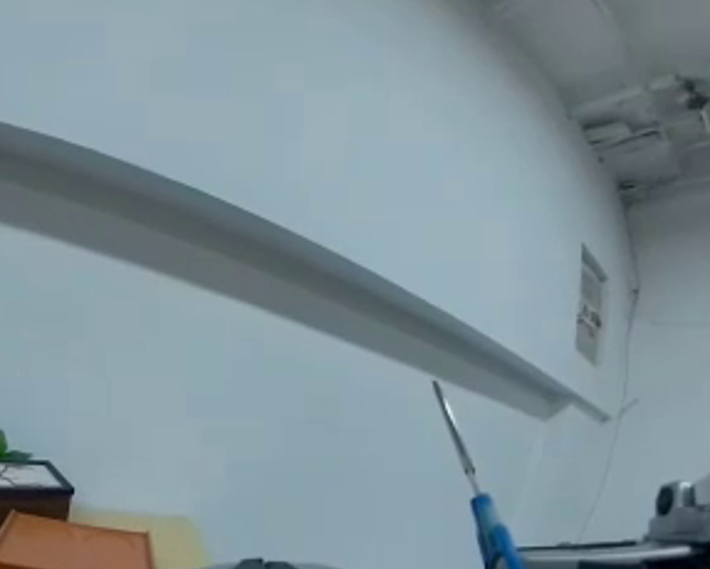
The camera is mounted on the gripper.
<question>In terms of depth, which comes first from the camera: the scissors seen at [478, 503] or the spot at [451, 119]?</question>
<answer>the scissors seen at [478, 503]</answer>
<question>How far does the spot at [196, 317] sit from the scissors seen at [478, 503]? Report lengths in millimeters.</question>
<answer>809 mm</answer>
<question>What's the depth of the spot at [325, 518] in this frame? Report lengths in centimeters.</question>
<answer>99.8 cm</answer>
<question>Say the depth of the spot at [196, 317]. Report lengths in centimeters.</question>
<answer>85.5 cm</answer>
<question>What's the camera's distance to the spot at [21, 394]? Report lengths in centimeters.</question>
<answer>57.9 cm</answer>
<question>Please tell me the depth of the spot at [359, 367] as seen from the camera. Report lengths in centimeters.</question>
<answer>113.9 cm</answer>
